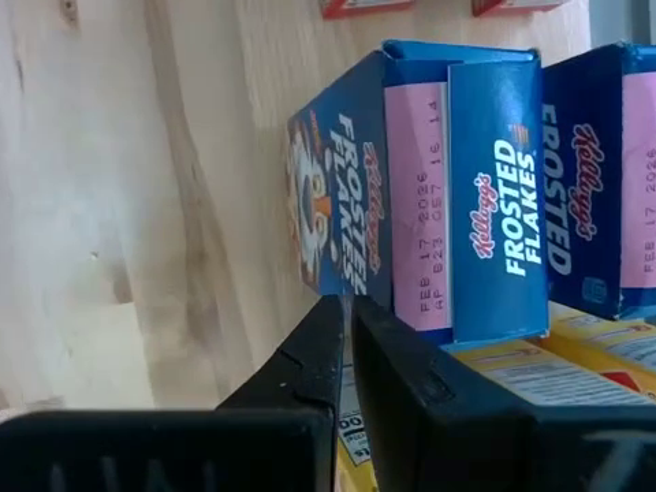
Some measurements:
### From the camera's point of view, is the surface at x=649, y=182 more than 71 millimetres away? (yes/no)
yes

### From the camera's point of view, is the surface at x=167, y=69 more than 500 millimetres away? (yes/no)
no

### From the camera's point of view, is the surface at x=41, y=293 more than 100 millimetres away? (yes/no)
yes

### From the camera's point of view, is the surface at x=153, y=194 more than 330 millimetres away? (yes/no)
no

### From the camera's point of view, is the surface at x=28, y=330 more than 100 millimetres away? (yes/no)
yes

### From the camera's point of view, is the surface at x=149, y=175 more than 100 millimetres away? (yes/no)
yes

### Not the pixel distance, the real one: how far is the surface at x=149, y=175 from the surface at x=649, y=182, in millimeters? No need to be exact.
around 215 millimetres

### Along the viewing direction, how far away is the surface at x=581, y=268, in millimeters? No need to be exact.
around 130 millimetres

